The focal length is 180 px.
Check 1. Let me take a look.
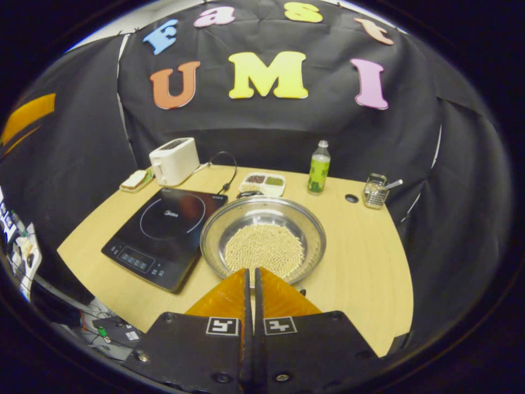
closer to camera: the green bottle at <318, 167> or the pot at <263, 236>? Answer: I'd say the pot.
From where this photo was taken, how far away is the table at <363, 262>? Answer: 37.4 cm or so.
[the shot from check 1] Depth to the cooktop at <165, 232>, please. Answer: Its depth is about 37.9 cm.
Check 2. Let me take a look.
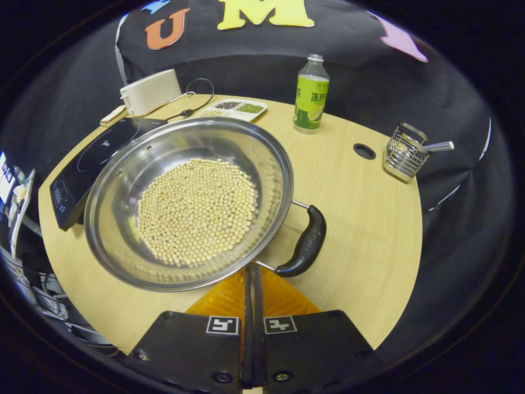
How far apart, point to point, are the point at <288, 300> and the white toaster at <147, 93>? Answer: It's about 69.9 cm.
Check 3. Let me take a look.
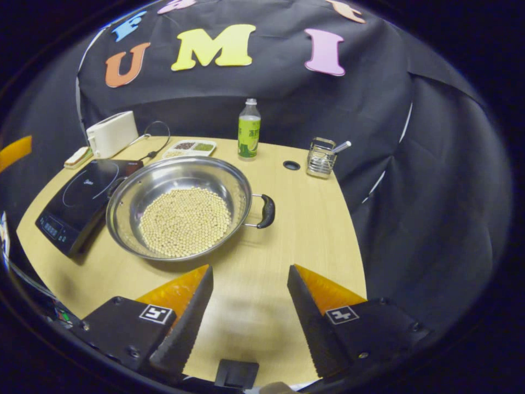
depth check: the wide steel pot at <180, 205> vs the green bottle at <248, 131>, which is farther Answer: Farther: the green bottle
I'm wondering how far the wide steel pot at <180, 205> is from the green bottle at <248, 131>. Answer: roughly 29.5 cm
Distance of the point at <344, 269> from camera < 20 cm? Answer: nope
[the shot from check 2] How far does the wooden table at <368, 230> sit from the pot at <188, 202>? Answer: That's roughly 26.6 cm.
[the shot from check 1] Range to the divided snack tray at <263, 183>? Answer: It's roughly 65.2 cm from the lens.
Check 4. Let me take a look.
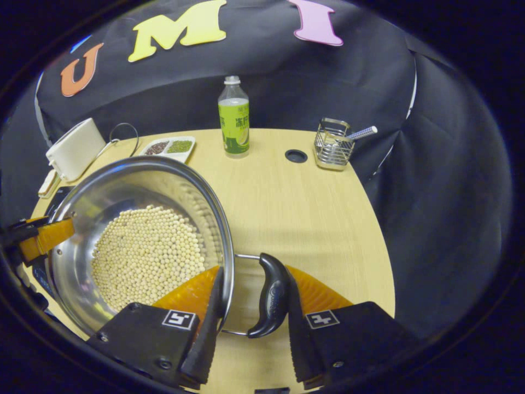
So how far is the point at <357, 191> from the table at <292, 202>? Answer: My estimate is 16.7 cm.
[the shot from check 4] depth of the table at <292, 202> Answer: It's 33.2 cm away.
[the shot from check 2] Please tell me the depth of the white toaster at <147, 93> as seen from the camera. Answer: Roughly 39.8 cm.
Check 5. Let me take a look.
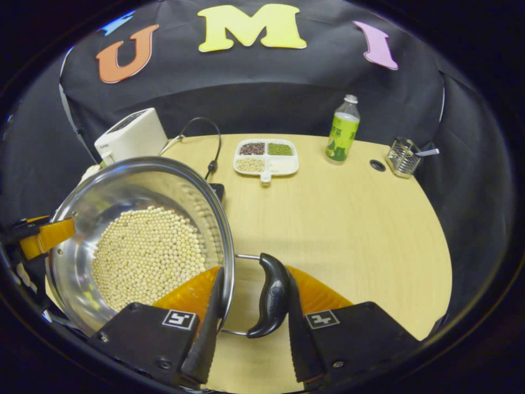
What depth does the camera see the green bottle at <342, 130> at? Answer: Somewhere near 36.0 cm.
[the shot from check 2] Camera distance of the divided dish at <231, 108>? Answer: I'd say 42.3 cm.
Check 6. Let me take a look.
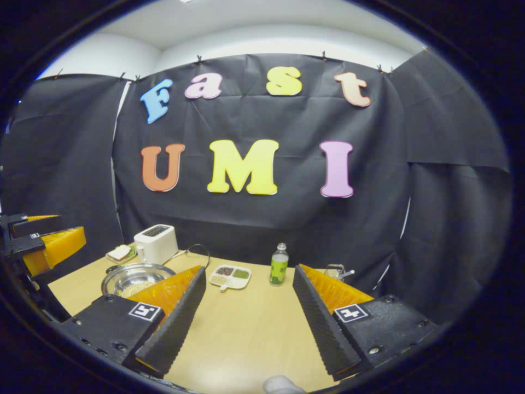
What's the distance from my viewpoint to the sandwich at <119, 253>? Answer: The camera is 57.4 cm from the sandwich at <119, 253>.
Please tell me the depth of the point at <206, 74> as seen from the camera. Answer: About 79.0 cm from the camera.
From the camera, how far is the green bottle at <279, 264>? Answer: Maybe 59.5 cm.
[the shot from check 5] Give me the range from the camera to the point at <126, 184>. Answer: 19.0 cm from the camera.
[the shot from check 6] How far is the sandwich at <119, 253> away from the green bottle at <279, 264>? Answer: Approximately 72.6 cm.
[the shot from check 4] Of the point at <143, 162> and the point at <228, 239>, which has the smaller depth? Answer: The point at <228, 239>, by the look of it.
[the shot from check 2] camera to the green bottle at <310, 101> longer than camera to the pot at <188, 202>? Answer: yep
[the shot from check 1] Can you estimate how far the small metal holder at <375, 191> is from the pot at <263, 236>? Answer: Estimated: 43.6 cm.
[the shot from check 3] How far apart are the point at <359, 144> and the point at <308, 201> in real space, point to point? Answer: 54.6 cm or so.
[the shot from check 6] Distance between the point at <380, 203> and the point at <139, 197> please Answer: That's roughly 135.9 cm.
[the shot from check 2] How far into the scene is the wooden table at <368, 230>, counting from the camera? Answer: About 22.5 cm.
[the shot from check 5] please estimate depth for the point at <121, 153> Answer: Roughly 30.8 cm.
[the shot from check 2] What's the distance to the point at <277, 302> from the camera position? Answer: 9.1 cm.
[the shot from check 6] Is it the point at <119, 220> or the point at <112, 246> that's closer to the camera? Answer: That would be the point at <112, 246>.
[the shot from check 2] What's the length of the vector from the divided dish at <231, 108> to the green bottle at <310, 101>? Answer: It comes to 22.8 cm.
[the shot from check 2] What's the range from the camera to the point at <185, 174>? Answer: Approximately 24.6 cm.
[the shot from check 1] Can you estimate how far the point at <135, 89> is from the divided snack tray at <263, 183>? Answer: About 95.8 cm.
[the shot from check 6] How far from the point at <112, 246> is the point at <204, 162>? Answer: Close to 82.3 cm.
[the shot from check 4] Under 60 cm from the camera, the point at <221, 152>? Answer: yep
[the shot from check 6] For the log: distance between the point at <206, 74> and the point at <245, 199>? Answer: It comes to 92.6 cm.
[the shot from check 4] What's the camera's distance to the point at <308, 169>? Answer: Close to 40.1 cm.
